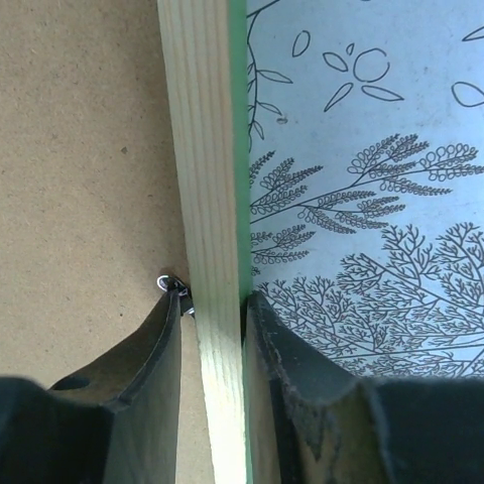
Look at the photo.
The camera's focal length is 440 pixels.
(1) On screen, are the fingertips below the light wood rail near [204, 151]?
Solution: yes
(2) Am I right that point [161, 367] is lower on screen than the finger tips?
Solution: yes
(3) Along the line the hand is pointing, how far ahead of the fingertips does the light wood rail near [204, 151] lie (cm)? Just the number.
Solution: 1.3
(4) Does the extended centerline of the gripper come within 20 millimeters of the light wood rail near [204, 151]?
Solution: no
